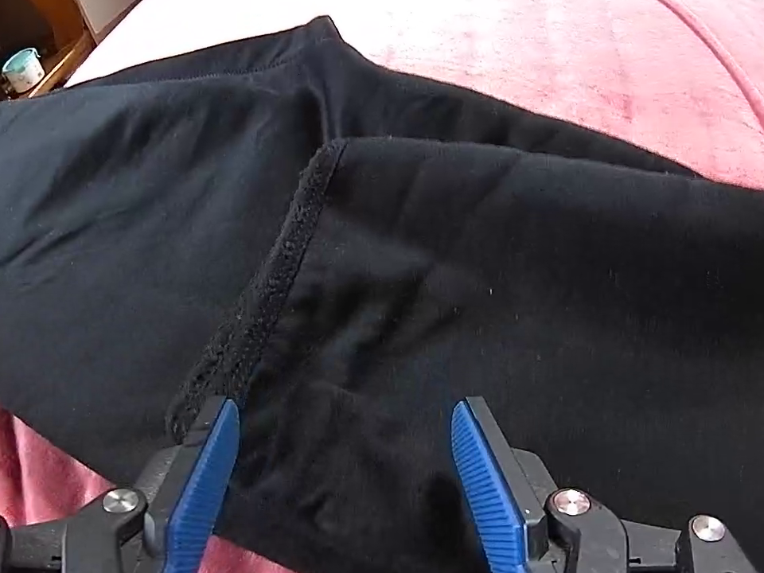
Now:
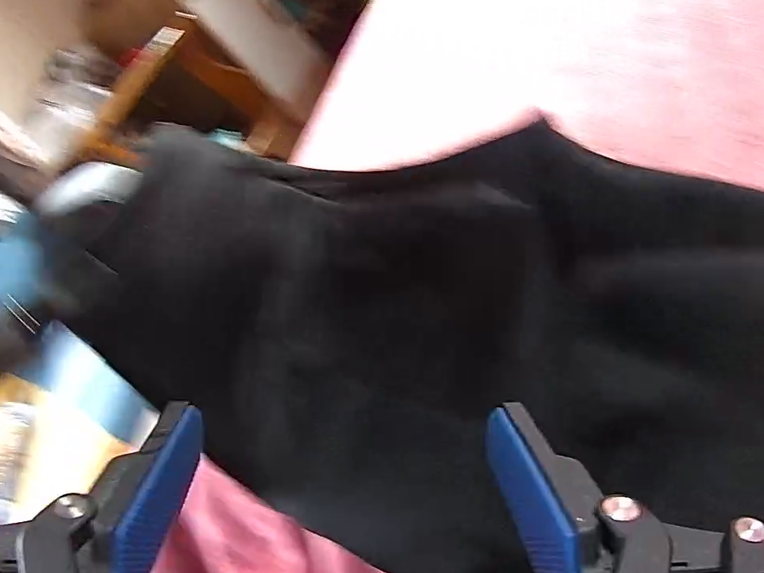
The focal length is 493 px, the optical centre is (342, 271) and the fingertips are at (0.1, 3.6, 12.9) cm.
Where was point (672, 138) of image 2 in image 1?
[461, 72]
